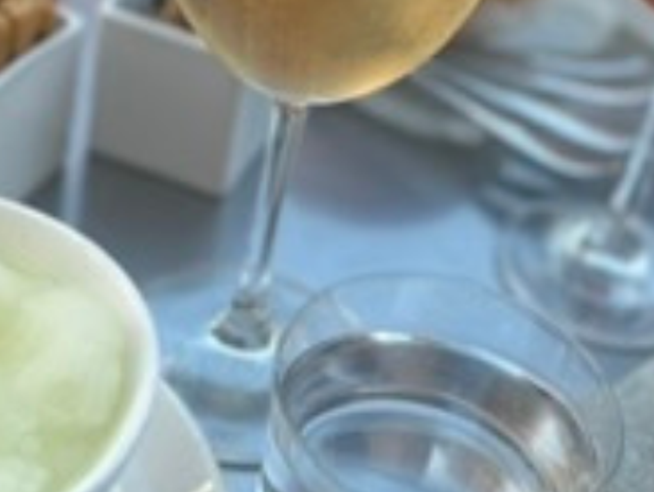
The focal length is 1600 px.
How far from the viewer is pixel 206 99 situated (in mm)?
693

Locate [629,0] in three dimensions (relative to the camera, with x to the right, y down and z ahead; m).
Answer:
(0.16, -0.13, 0.87)

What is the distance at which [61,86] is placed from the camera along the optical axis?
680mm

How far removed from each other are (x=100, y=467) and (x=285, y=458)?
0.09m

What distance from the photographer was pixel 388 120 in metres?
0.78

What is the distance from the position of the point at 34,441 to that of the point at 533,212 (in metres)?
0.38

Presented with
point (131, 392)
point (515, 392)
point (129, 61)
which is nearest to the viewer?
point (131, 392)

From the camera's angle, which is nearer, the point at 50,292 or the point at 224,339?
the point at 50,292

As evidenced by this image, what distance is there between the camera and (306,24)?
0.52 m

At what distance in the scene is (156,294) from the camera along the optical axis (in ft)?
2.19

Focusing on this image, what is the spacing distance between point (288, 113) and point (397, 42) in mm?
78

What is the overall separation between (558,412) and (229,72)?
0.69 feet

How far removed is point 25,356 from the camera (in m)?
0.46

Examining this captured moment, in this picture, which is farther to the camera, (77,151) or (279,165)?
(77,151)

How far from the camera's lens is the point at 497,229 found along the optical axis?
75cm

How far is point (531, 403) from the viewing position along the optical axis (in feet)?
1.88

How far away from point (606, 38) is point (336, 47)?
1.18 ft

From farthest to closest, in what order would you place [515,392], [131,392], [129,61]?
[129,61]
[515,392]
[131,392]

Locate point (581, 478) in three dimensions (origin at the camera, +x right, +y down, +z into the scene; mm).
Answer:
(84, 77, 530)

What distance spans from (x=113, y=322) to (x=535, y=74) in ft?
1.29

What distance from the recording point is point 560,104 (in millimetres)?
807

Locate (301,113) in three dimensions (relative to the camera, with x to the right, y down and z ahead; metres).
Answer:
(-0.01, -0.05, 0.60)
